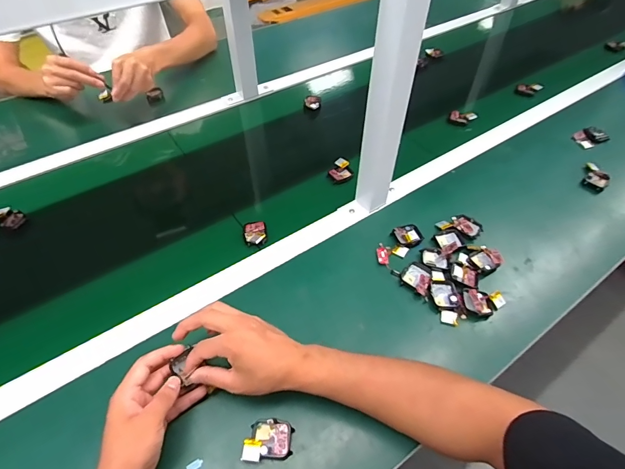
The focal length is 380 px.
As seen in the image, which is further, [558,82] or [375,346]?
[558,82]

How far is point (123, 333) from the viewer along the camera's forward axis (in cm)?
51.9

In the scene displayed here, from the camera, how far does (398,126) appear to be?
52.4 centimetres

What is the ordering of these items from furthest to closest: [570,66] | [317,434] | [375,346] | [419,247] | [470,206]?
1. [570,66]
2. [470,206]
3. [419,247]
4. [375,346]
5. [317,434]

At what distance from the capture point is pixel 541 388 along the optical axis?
49.73 inches

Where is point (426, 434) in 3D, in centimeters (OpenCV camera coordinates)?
(11.7, 20.4, 38.5)

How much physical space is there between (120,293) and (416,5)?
1.861 ft

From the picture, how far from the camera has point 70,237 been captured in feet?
3.816

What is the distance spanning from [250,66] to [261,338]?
2.030ft

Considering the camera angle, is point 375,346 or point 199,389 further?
point 375,346

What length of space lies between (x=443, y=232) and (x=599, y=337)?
97.5 centimetres

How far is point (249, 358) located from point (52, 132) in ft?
2.537

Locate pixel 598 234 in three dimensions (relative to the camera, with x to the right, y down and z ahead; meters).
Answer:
(0.459, 0.000, 0.604)

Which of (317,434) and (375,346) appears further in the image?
(375,346)

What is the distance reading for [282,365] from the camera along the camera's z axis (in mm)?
402

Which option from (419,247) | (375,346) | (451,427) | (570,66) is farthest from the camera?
(570,66)

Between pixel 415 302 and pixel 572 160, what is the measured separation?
43.8cm

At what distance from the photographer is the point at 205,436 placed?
1.383ft

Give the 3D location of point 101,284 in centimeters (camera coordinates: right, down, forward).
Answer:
(-32.7, 7.8, 58.3)

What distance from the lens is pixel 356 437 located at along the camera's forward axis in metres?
0.423

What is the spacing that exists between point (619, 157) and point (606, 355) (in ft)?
2.604

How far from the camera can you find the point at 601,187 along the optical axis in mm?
651

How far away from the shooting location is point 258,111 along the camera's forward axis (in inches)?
35.29
